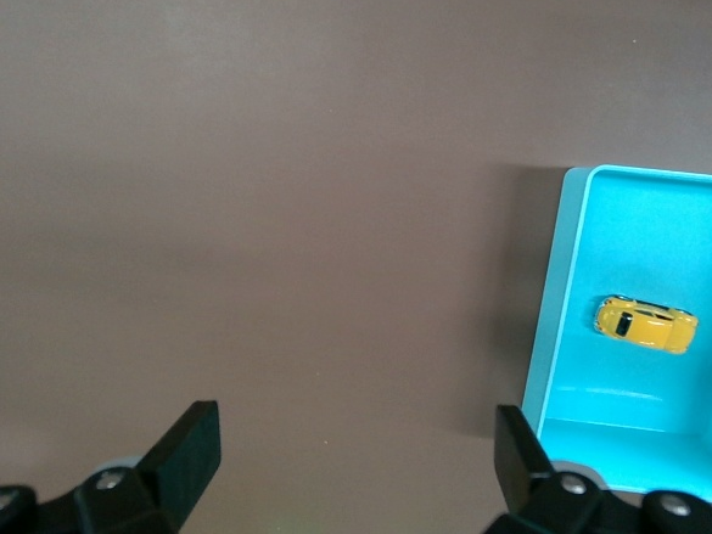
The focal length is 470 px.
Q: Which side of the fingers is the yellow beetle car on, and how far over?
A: Right by 286mm.
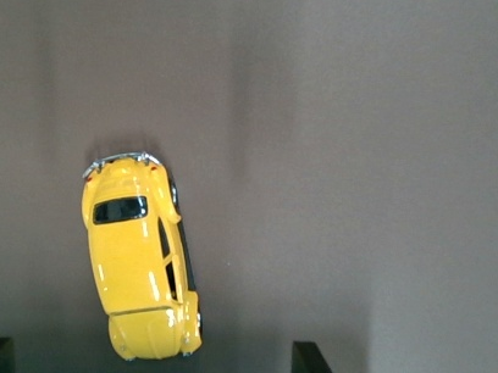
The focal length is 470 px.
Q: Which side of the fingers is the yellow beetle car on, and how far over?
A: Left by 10mm.
